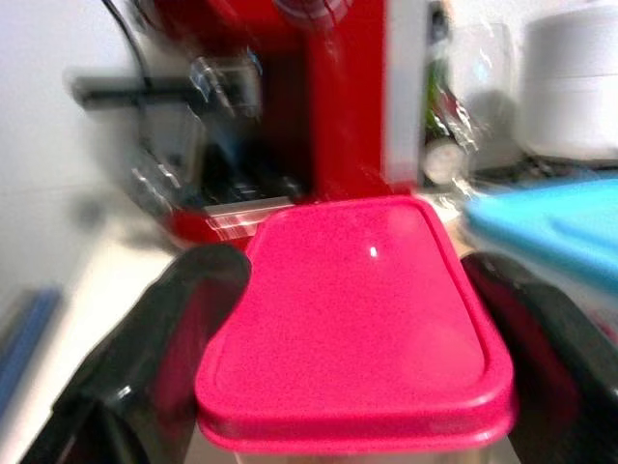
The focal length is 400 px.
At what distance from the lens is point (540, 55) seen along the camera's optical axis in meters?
0.48

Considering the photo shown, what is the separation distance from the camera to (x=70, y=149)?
458mm

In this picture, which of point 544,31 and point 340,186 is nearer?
point 340,186

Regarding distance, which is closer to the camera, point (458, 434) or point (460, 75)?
point (458, 434)

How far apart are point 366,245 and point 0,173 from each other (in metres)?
0.49

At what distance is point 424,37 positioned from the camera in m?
0.34

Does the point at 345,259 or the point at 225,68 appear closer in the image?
the point at 345,259

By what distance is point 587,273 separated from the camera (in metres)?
0.12

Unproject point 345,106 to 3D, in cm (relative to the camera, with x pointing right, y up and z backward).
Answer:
(2.8, 10.5, -33.0)

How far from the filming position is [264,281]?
0.11 meters

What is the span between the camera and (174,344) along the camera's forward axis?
0.07 meters

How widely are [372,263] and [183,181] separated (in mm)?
267

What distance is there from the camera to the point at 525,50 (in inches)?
19.90

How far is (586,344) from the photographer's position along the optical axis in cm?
6.1

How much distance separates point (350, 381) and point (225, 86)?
1.135 ft

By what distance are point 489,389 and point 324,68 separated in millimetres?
297

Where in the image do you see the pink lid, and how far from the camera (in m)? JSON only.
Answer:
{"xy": [358, 308], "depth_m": 0.091}

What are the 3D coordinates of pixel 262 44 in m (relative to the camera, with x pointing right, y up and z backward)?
(-0.040, 0.149, -0.312)
